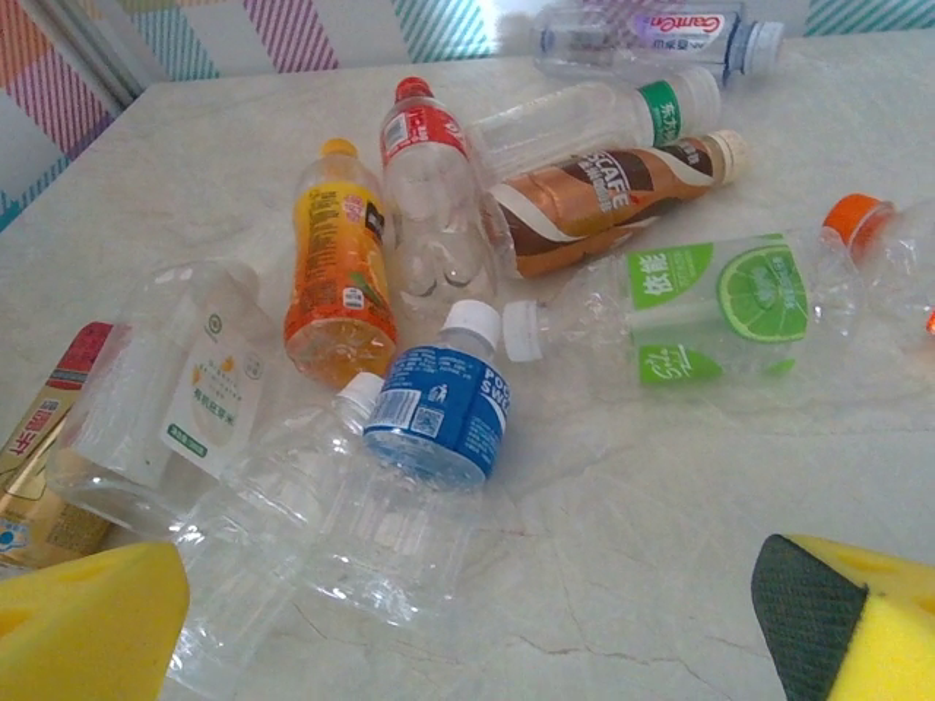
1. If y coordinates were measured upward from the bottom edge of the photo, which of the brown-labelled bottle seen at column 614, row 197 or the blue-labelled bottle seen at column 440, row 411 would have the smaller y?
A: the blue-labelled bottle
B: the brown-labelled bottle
A
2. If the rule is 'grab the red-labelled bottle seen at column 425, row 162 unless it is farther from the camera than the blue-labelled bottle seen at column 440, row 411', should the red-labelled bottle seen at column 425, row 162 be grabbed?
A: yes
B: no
B
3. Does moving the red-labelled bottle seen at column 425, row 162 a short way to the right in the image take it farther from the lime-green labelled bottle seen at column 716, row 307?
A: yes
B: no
B
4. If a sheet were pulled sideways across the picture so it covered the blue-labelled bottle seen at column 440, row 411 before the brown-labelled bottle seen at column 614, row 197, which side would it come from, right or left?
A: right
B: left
B
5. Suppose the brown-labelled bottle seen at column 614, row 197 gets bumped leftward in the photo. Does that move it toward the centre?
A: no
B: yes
B
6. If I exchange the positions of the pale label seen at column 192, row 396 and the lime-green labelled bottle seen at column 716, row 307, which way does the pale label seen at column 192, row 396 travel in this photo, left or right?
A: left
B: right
B
